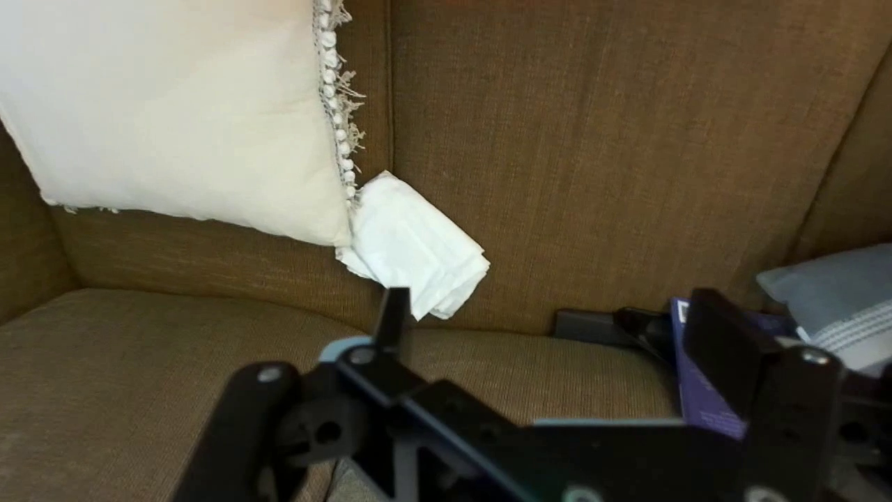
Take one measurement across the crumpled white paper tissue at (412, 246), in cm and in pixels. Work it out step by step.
Real span ≈ 13.0 cm
Opposite edges: (384, 285), (439, 210)
Apparent span = sqrt((439 - 384)^2 + (285 - 210)^2) = 93 px
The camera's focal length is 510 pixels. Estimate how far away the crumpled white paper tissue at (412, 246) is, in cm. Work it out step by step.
Distance = focal length * real span / apparent span = 510 * 13.0 / 93 = 71.3 cm
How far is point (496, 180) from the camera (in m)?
0.655
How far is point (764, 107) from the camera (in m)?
0.559
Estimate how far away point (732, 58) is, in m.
0.547
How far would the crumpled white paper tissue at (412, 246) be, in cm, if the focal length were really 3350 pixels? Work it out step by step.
Distance = focal length * real span / apparent span = 3350 * 13.0 / 93 = 468.3 cm
